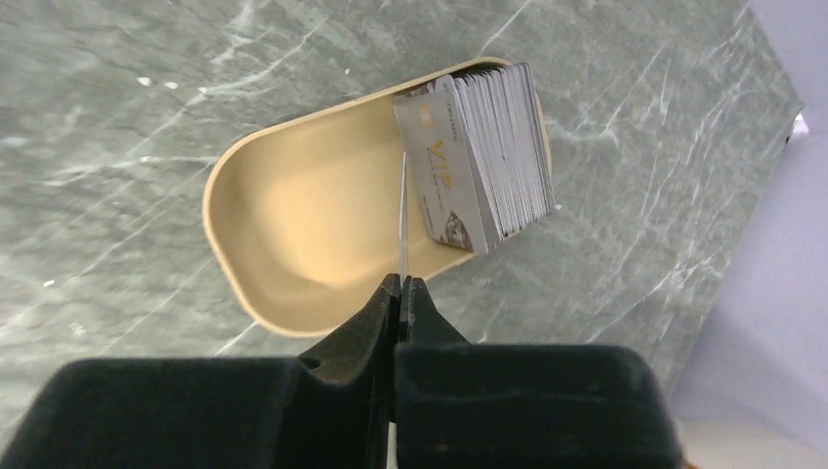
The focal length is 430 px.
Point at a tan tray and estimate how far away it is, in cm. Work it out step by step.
Pixel: (303, 183)
Opposite edges: (342, 104), (397, 270)
Size in the image = sqrt((397 - 342)^2 + (270 - 104)^2) = 175 px
True size: about 10.2 cm
Depth = focal length * true size / size in the image = 430 * 10.2 / 175 = 25.1 cm
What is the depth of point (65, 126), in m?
0.183
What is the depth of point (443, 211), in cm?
24.5
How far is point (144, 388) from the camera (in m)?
0.033
